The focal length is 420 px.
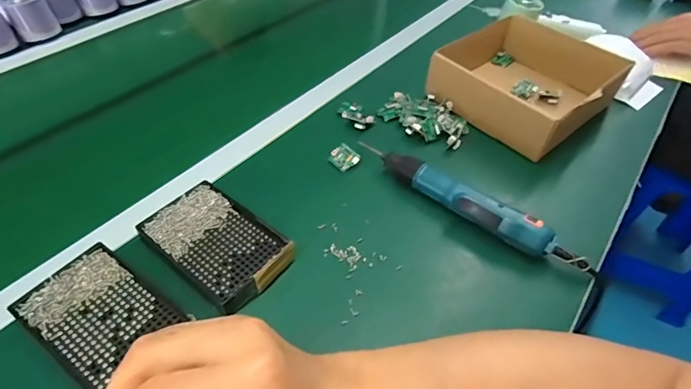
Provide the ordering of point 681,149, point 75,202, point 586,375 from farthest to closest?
point 75,202, point 681,149, point 586,375

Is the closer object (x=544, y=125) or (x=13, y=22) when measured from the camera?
(x=544, y=125)

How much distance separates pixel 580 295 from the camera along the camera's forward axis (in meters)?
0.42

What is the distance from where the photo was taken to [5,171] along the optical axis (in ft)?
3.00

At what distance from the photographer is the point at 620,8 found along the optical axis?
38.42 inches

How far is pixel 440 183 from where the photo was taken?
46.8 centimetres

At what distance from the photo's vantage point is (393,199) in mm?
472

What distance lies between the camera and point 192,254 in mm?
408

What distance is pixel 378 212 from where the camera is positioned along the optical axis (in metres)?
0.47

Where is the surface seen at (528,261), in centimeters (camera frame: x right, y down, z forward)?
(19.0, 7.0, 43.6)

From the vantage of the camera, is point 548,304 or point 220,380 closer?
point 220,380

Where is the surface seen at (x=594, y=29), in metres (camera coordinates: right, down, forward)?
(0.441, -0.291, 0.741)

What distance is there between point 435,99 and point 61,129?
0.90m

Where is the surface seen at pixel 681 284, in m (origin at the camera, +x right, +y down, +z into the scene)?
(0.906, 0.241, 1.129)

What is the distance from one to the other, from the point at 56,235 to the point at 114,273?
30.62 inches

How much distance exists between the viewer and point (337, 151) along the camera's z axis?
0.52 meters

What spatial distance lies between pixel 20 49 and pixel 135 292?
0.60 m

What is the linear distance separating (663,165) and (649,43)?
315mm

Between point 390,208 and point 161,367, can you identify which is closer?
point 161,367

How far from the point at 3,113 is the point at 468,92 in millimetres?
909

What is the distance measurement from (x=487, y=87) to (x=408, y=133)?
11.4cm

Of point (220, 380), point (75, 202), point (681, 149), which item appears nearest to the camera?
point (220, 380)

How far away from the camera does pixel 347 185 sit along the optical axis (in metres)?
0.50
